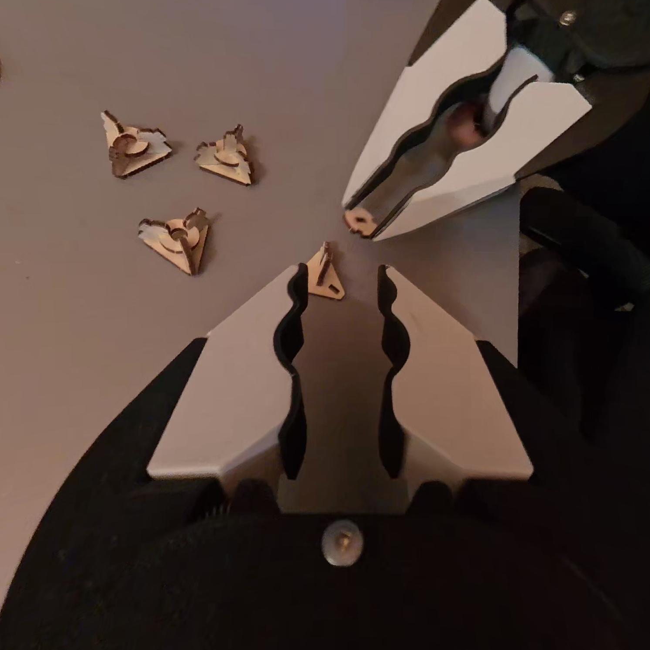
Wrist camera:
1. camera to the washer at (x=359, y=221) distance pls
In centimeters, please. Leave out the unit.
16.5
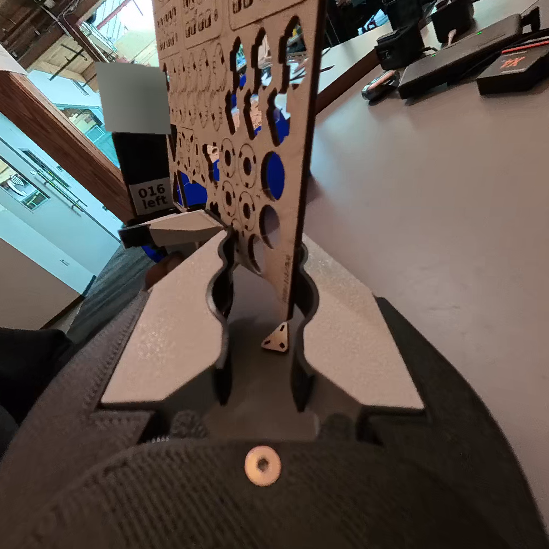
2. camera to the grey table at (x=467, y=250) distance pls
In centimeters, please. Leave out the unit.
20.6
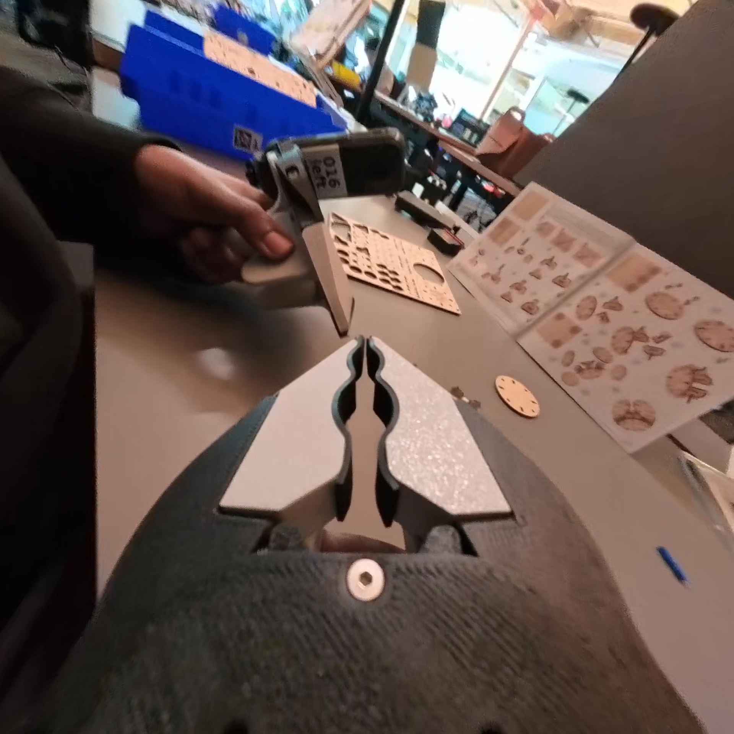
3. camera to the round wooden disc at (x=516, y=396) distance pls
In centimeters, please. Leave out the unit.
32.5
